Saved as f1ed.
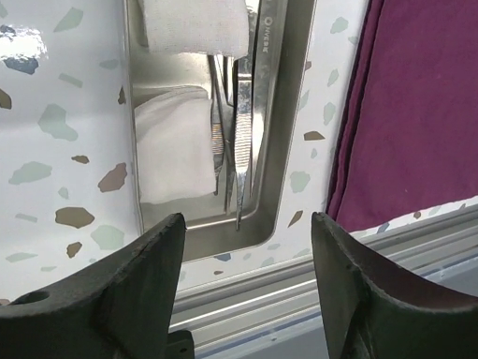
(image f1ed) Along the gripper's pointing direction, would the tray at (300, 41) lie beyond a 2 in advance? yes
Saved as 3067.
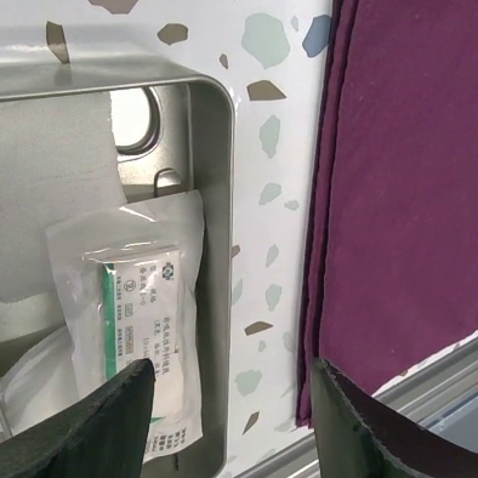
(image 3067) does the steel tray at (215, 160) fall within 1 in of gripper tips no
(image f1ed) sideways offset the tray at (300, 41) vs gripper 1.0 in to the right
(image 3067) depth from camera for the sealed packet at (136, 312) 7.0 in
